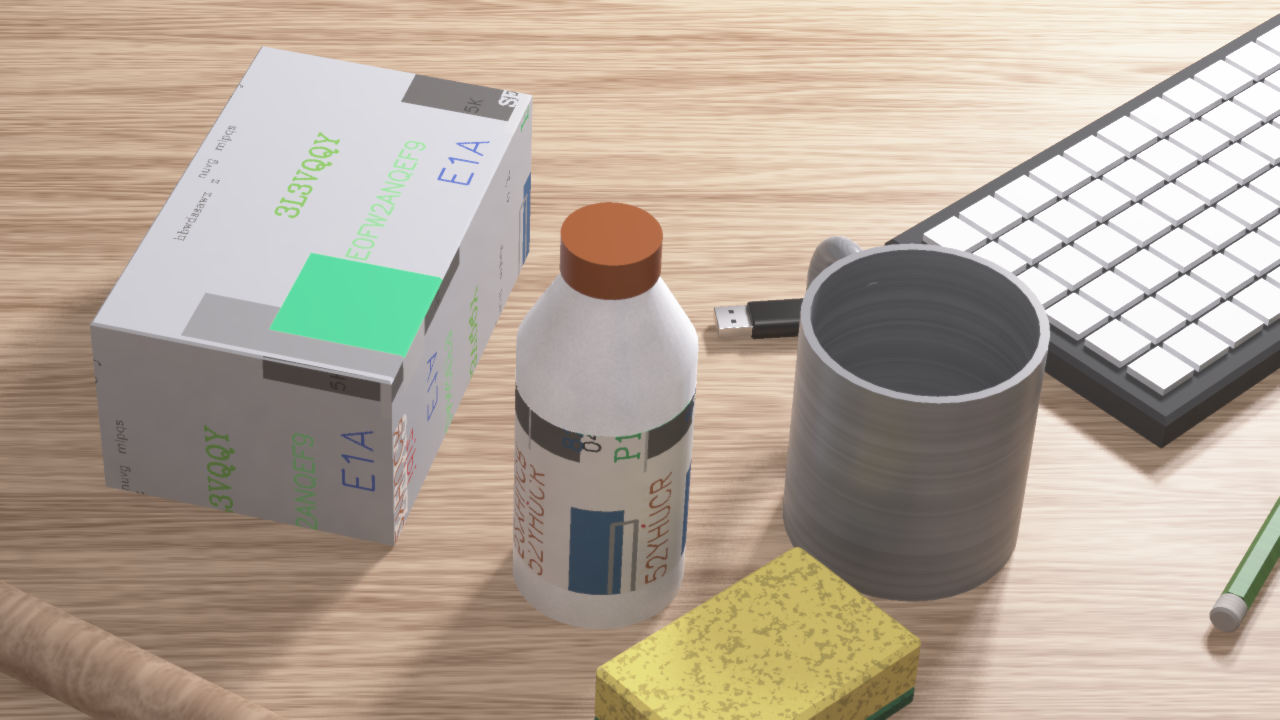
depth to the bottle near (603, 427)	92.6 centimetres
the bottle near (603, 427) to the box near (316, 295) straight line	11.9 centimetres
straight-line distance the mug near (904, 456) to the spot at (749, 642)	7.5 centimetres
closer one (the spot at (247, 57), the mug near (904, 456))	the mug near (904, 456)
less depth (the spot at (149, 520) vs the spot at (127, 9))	the spot at (149, 520)
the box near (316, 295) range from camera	99.1 centimetres
